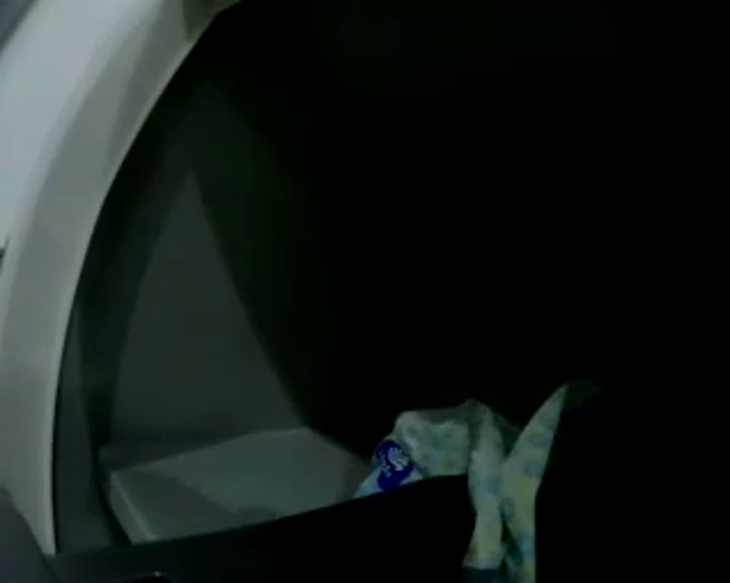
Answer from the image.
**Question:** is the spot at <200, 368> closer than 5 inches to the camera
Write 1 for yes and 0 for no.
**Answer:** 0

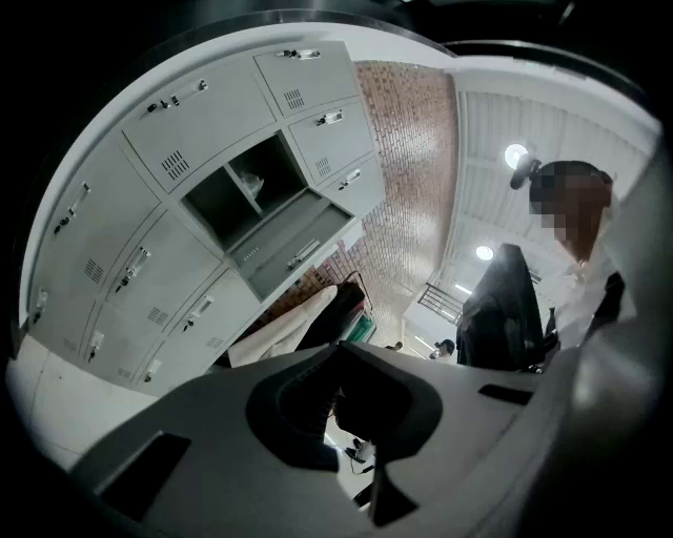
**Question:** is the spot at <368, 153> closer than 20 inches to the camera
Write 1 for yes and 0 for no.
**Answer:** 0

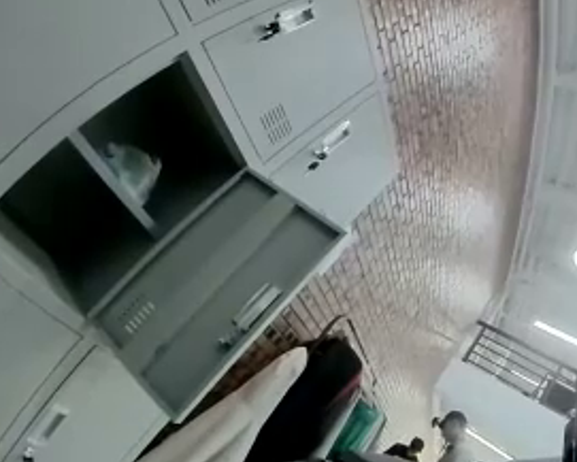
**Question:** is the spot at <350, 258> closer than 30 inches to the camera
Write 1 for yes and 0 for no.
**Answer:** 0

